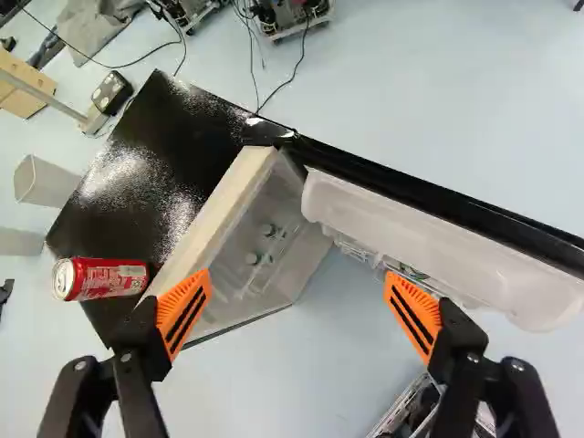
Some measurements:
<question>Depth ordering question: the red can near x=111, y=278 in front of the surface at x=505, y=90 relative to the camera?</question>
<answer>yes</answer>
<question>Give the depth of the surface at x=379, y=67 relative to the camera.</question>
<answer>48.7 inches</answer>
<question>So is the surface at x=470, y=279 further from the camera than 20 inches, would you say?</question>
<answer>no</answer>
